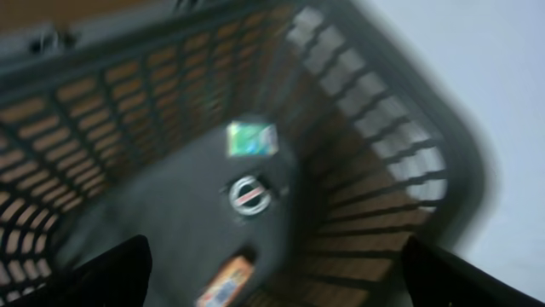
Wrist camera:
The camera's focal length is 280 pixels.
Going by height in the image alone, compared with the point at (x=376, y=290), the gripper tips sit higher.
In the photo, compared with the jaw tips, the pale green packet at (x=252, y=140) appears higher.
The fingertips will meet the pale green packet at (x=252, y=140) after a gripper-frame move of 4 centimetres left, 10 centimetres down and 34 centimetres forward.
